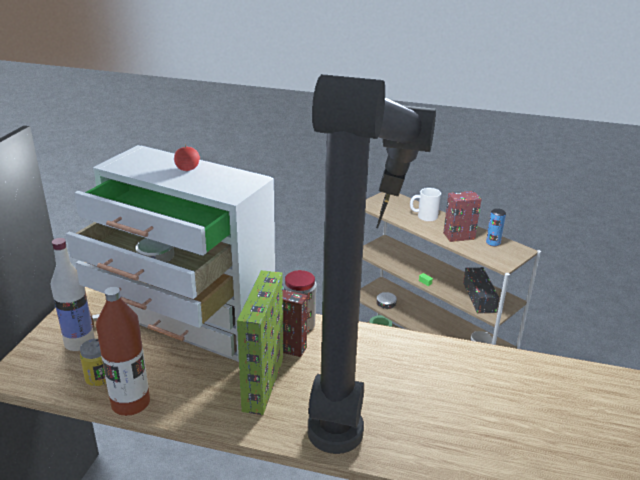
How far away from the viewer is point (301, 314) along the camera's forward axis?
160.8 cm

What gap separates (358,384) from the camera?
4.549 ft

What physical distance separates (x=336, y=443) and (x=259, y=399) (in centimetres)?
20.4

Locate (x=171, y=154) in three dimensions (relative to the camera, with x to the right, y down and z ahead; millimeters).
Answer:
(-372, -214, 1661)

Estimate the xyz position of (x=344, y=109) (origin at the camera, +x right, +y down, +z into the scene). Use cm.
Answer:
(3.8, -20.4, 103.4)

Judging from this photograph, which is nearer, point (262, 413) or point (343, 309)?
point (343, 309)

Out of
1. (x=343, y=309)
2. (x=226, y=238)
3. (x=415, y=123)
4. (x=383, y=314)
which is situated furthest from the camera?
(x=383, y=314)

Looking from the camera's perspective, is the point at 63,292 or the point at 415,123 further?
the point at 63,292

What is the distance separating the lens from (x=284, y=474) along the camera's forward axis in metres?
2.36

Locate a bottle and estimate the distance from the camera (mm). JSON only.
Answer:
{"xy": [122, 355], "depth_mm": 1407}

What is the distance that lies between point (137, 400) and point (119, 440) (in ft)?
3.70

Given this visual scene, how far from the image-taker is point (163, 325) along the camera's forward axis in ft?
5.62

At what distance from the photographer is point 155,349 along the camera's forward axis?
169.2 centimetres

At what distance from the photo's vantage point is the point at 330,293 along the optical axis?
4.045ft

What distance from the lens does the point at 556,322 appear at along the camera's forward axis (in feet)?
10.40

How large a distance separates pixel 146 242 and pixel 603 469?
1.12 metres

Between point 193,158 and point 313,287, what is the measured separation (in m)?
0.45

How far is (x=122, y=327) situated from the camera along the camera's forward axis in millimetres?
1380
